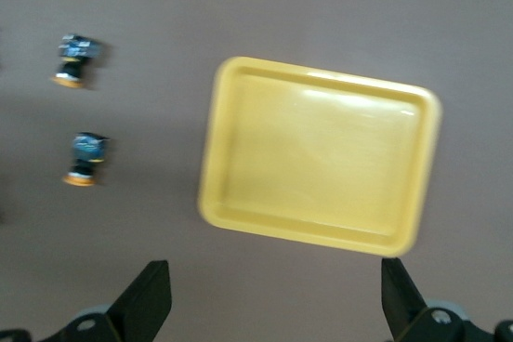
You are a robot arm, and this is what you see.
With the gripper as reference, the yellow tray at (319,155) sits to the right.
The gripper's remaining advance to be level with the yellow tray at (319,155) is 15.9 inches.
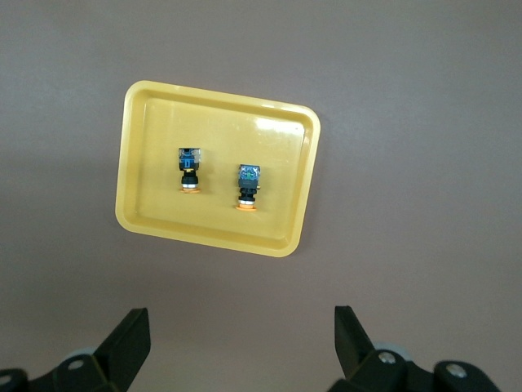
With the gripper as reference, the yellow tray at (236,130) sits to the left.
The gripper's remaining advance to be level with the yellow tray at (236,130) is 16.0 inches.
